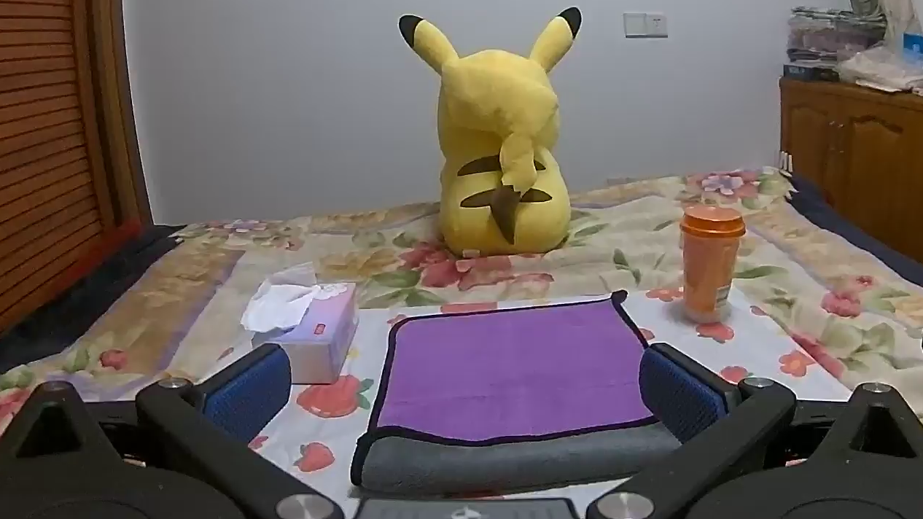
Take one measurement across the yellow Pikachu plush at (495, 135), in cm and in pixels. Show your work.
Actual size ≈ 35.9 cm
Edges: (491, 50), (501, 254)
Size in pixels = sqrt((501 - 491)^2 + (254 - 50)^2) = 204 px
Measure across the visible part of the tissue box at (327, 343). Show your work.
Actual size ≈ 7.9 cm
Edges: (308, 306), (341, 369)
Size in pixels = sqrt((341 - 308)^2 + (369 - 306)^2) = 71 px
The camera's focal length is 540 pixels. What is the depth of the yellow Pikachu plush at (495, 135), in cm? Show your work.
Distance = focal length * actual size / size in pixels = 540 * 35.9 / 204 = 95.0 cm
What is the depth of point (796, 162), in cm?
185.1
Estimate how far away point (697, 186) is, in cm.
120.3
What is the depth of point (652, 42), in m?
1.846
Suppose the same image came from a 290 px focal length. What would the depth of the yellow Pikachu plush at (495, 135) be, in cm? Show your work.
Distance = focal length * actual size / size in pixels = 290 * 35.9 / 204 = 51.0 cm
